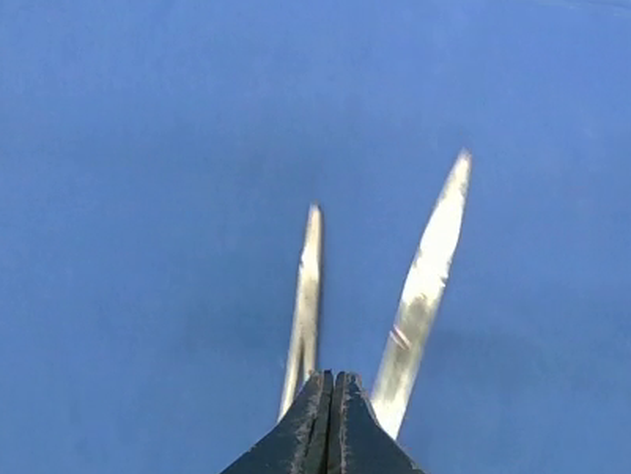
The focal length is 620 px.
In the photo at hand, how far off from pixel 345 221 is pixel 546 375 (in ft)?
0.283

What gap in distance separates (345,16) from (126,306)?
0.130m

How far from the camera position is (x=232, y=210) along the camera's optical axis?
0.223 m

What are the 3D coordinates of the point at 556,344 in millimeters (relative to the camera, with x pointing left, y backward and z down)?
(-80, -197, 36)

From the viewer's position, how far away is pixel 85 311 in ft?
0.780

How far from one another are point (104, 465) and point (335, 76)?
0.169 m

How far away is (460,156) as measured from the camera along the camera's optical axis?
0.663 ft

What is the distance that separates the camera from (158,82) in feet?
0.748

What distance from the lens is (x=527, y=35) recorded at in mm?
198

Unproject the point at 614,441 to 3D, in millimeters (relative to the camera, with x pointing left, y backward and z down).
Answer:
(-100, -192, 68)

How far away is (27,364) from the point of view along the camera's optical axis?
24.4 cm

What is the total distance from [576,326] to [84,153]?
7.32 inches

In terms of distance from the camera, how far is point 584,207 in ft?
0.637

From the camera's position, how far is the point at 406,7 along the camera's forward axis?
8.13 inches

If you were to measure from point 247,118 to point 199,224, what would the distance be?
41 millimetres

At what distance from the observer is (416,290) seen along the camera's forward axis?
205 millimetres

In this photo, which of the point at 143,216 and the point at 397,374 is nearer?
the point at 397,374

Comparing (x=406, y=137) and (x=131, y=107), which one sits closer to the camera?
(x=406, y=137)

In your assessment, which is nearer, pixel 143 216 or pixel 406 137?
pixel 406 137

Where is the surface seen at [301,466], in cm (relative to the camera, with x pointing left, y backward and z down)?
(0.2, -8.7, 3.3)

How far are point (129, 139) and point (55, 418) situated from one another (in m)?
0.111
